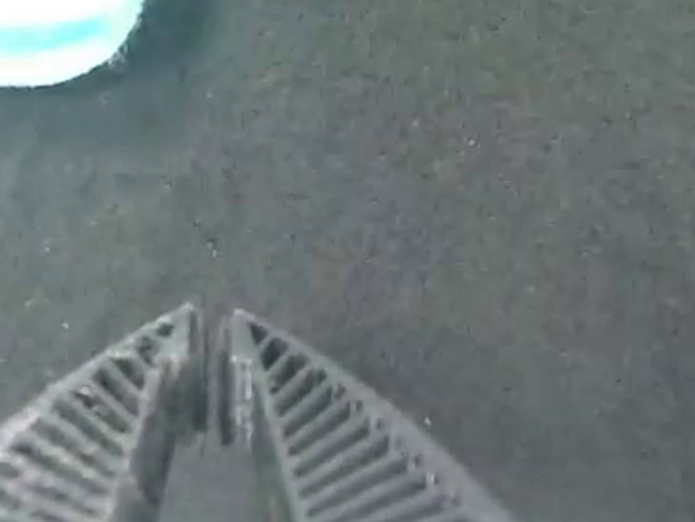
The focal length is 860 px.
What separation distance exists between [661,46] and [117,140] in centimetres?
13.4

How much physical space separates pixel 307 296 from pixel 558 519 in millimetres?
65

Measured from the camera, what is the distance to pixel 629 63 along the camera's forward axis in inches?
8.42

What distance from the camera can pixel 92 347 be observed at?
0.166 meters

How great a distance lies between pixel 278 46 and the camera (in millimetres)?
195

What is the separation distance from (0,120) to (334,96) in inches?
2.87

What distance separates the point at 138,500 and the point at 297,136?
106 mm

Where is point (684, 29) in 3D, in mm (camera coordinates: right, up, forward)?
(83, 58, 220)

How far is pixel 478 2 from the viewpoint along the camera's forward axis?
210 millimetres

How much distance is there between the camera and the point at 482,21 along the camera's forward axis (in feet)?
0.684

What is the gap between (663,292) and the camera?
0.198 metres

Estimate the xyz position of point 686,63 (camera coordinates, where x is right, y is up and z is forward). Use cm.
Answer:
(8.2, 4.8, 21.7)

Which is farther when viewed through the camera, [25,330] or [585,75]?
[585,75]

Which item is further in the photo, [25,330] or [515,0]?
[515,0]

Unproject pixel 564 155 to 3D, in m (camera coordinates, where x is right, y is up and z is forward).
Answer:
(0.050, 0.024, 0.203)

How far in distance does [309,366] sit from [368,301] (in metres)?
0.067

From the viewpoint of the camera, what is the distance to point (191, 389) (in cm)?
12.3

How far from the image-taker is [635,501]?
18.3 centimetres

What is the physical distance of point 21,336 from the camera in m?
0.164
